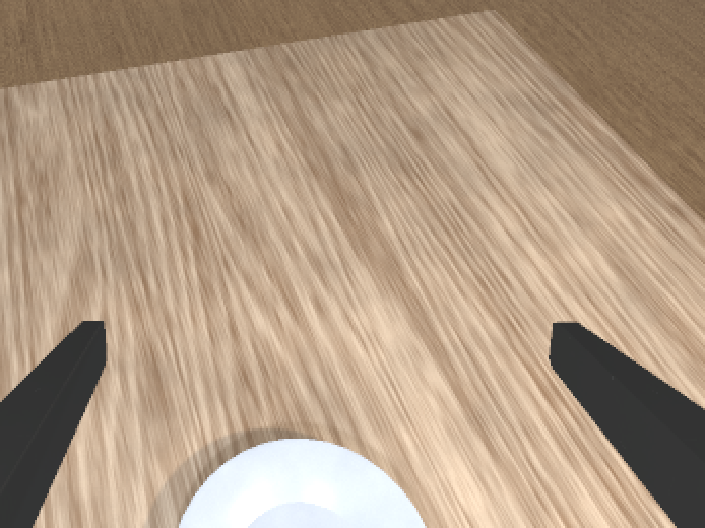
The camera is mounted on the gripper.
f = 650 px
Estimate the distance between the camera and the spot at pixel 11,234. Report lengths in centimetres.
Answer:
46.8
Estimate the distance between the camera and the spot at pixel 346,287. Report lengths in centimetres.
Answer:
49.3
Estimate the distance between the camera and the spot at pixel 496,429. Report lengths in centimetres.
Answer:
44.8
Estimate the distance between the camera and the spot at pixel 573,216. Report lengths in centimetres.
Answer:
57.4
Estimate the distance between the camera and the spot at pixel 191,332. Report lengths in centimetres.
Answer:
44.9
